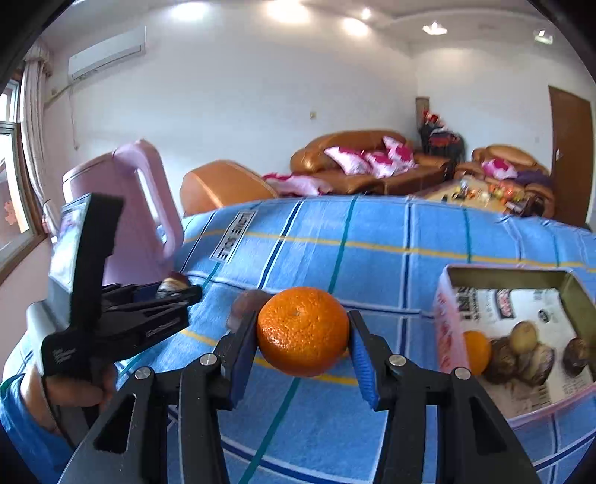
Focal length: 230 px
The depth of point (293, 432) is 12cm.
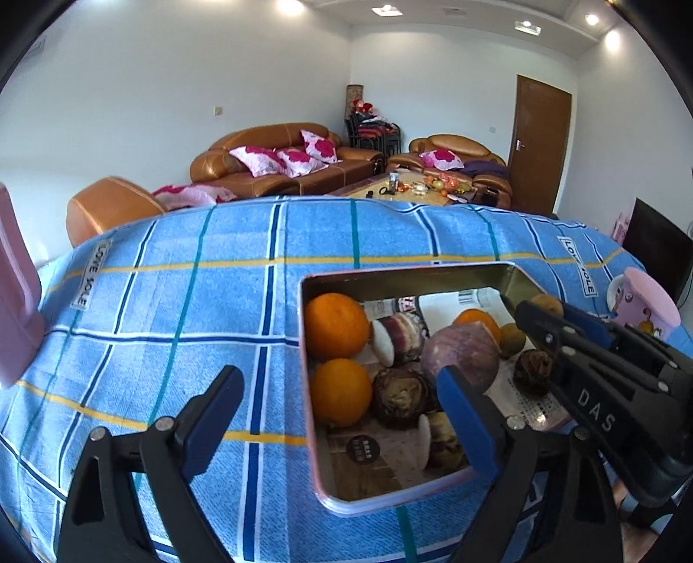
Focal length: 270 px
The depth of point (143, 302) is 20cm.
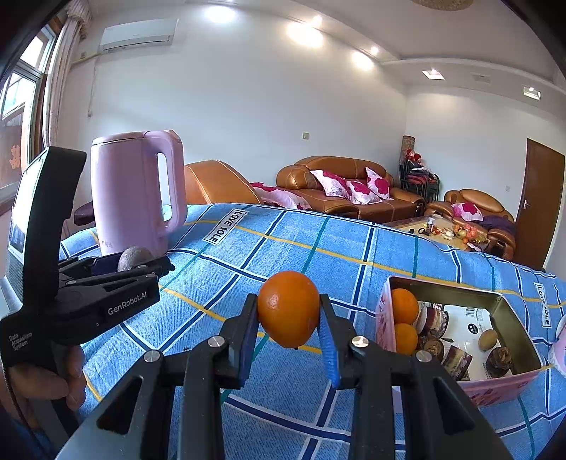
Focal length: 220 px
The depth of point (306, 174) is 231cm.
